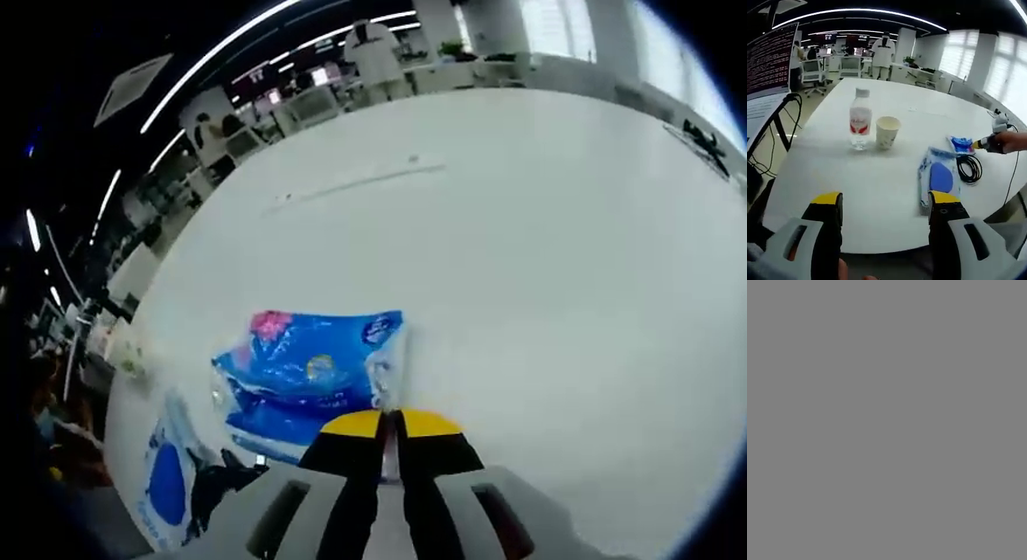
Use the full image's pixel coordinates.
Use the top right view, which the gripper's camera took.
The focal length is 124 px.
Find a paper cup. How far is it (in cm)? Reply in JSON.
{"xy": [887, 132], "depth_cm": 32.3}
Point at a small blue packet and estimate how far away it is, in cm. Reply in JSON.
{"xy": [961, 144], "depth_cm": 43.0}
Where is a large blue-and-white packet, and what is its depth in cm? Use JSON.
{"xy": [936, 179], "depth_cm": 30.1}
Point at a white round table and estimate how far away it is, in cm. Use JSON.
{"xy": [840, 175], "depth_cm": 28.2}
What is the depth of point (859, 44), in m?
2.460
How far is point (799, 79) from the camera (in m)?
2.433
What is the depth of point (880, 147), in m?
0.369
